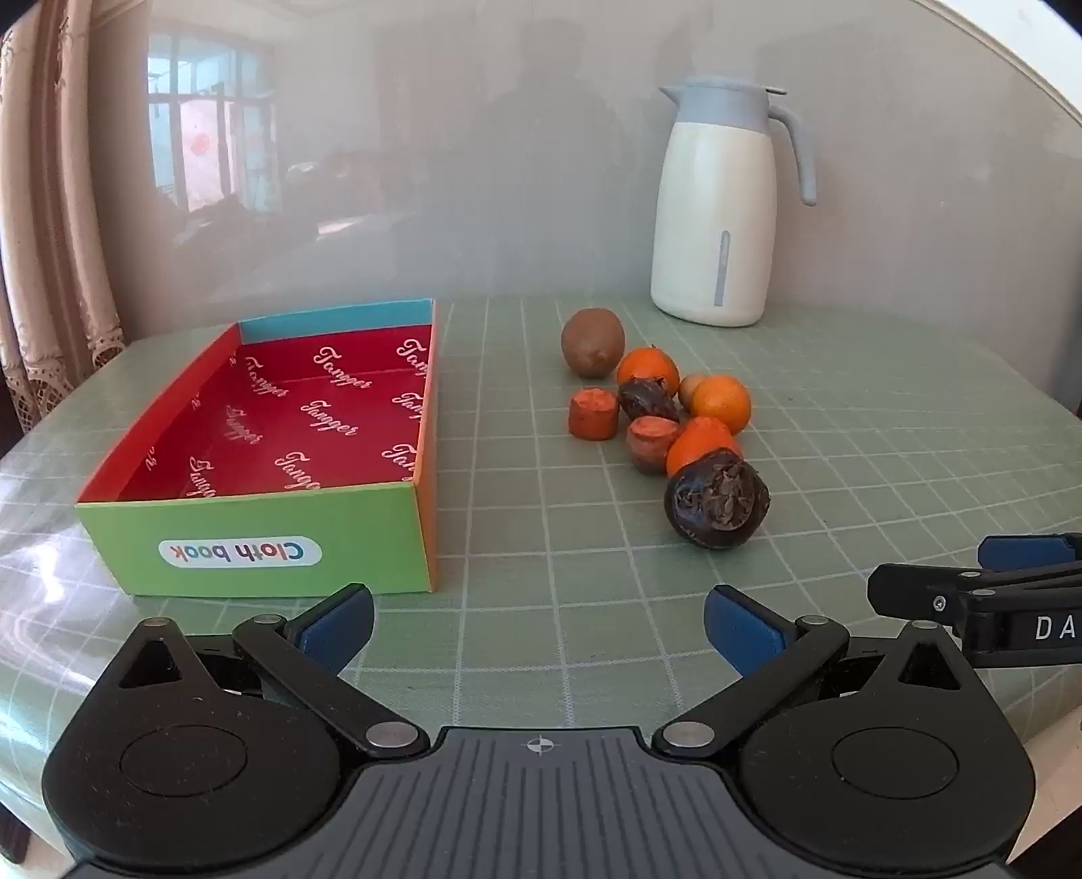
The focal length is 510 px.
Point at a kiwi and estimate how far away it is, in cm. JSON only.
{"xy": [592, 340], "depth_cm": 34.8}
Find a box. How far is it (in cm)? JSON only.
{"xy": [279, 471], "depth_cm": 26.7}
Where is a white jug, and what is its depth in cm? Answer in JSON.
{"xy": [719, 181], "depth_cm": 39.4}
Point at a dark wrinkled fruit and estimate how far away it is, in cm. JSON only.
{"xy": [715, 499], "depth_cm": 21.0}
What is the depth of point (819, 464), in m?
0.29
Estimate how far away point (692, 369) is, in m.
0.39
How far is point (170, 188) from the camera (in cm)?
43.6
